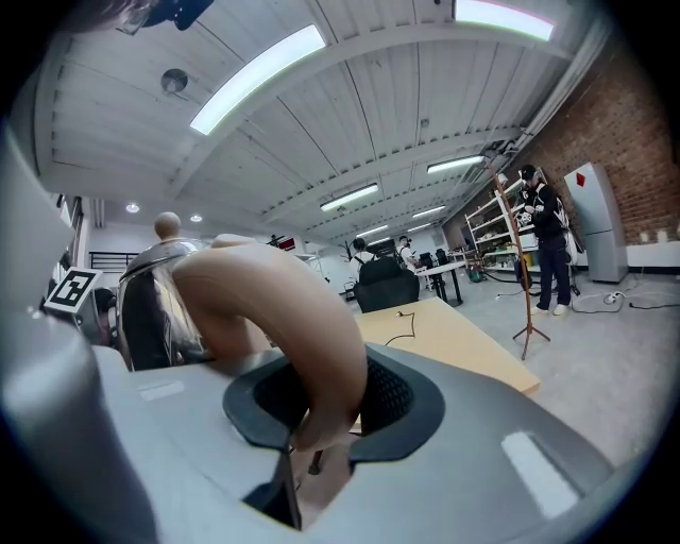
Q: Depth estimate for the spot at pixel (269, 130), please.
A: 100.3 centimetres
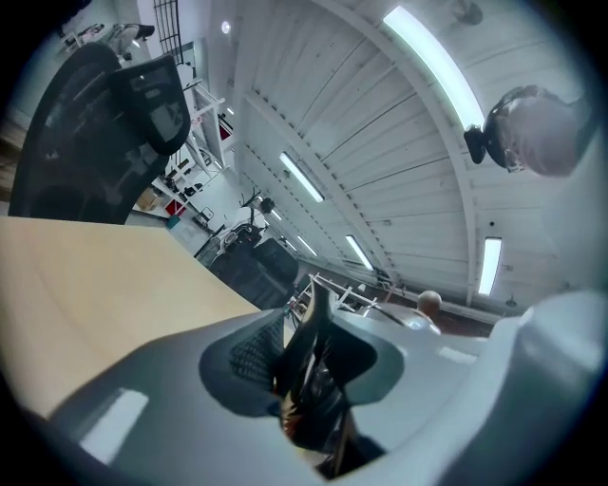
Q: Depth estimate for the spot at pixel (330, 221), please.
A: 272.6 centimetres
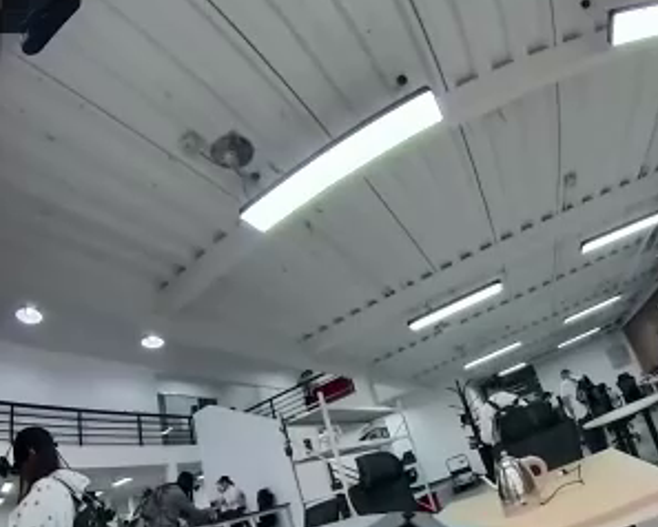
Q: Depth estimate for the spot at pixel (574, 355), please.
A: 344.4 centimetres
